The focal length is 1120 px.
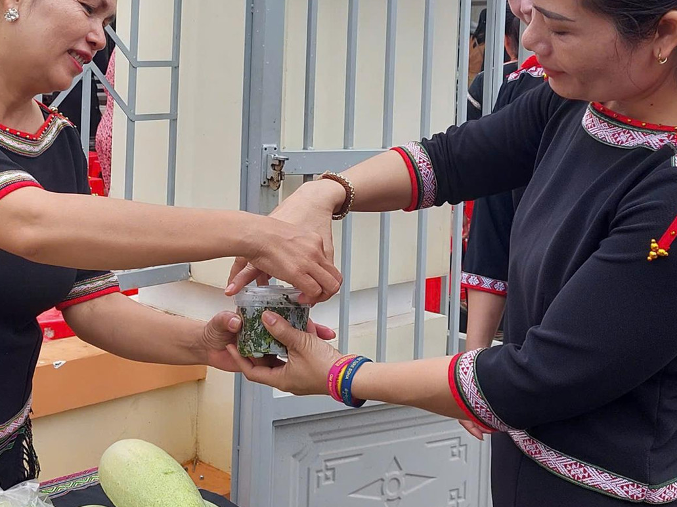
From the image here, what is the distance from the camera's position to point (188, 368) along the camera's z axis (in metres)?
3.61

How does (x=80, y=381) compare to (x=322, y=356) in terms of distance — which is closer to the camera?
(x=322, y=356)

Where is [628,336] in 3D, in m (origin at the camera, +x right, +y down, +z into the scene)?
(0.38, 0.11, 1.51)

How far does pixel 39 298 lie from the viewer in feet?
6.31

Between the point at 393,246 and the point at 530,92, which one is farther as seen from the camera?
the point at 393,246

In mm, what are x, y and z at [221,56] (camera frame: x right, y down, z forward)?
(-344, -579, 3276)

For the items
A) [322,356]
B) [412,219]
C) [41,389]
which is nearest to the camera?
[322,356]

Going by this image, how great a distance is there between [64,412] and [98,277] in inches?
49.3

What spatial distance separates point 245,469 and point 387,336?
0.67m

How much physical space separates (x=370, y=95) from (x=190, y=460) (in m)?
1.33

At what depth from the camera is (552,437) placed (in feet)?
5.54

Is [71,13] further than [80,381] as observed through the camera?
No

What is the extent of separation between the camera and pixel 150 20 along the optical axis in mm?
3461

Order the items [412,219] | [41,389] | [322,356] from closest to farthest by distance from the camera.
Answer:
[322,356]
[41,389]
[412,219]

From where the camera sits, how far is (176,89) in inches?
132

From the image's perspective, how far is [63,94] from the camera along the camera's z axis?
3.09 meters

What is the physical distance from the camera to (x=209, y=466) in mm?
3669

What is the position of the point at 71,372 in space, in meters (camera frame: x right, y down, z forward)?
(-0.78, 0.35, 3.25)

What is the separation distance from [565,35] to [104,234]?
73 centimetres

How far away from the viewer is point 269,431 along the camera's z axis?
320 cm

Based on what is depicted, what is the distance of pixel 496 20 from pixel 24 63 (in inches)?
83.7

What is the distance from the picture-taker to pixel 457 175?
2.11 m

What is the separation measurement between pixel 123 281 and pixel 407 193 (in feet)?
4.57
